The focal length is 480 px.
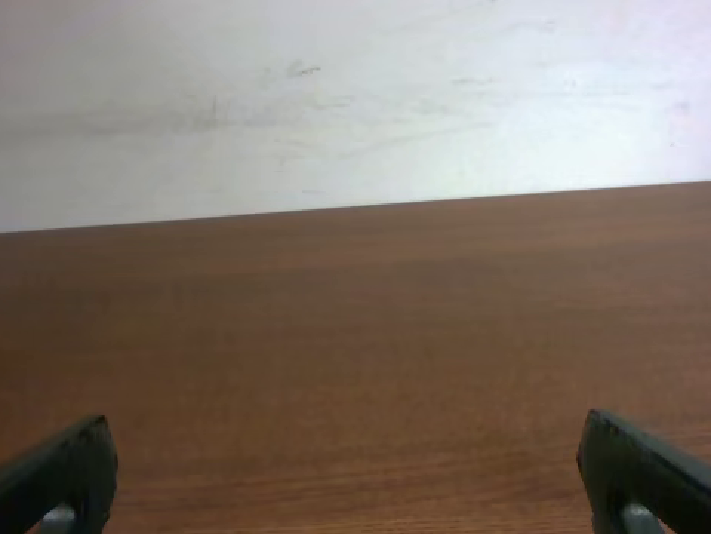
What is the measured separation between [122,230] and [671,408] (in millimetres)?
608

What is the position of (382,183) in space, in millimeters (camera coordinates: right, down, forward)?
(35, -107, 619)

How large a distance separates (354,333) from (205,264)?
0.212 m

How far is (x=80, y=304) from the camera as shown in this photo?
47.0 centimetres

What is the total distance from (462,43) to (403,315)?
0.325 m

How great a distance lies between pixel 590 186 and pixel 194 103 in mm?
508

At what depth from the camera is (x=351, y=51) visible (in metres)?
0.540

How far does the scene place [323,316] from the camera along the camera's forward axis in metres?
0.426

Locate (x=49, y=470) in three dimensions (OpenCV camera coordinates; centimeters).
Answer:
(-4.8, 3.2, 7.4)

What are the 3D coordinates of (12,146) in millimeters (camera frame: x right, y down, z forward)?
(-424, -149, 585)

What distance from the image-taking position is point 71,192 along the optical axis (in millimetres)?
615

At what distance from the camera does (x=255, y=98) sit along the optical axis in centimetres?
56.3

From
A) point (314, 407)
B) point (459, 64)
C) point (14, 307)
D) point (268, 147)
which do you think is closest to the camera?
point (314, 407)

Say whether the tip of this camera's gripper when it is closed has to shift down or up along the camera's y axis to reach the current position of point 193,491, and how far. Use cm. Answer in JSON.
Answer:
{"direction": "down", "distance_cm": 9.9}

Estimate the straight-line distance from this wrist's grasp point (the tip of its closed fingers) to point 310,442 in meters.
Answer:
0.228

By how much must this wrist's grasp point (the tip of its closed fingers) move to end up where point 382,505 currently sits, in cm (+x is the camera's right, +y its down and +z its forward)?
(1.7, 9.9, 17.2)

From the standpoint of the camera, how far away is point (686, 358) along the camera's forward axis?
352 millimetres

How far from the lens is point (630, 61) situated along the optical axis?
553 mm

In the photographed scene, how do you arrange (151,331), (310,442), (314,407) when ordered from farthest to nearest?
(151,331) > (314,407) > (310,442)

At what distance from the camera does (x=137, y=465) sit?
300mm

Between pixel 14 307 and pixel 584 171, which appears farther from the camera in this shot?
pixel 584 171

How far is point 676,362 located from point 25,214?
74.1 centimetres

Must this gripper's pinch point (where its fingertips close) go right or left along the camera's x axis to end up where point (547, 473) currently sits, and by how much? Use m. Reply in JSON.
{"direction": "right", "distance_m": 0.113}

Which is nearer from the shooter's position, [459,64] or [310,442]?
[310,442]

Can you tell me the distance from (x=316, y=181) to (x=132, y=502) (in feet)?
1.395

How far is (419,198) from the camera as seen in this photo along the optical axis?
2.071ft

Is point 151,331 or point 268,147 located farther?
point 268,147
